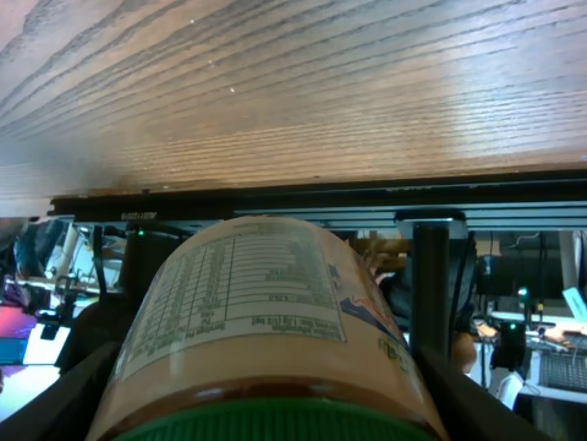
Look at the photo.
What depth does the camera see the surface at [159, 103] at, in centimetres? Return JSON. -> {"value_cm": 20.8}
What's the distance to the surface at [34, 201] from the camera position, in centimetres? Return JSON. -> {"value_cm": 45.0}
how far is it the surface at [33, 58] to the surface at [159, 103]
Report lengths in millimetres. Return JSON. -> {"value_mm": 60}
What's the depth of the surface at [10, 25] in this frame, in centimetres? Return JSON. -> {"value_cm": 16.1}
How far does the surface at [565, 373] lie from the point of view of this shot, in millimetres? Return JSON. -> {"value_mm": 1742}
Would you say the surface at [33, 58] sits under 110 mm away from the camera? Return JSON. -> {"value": false}
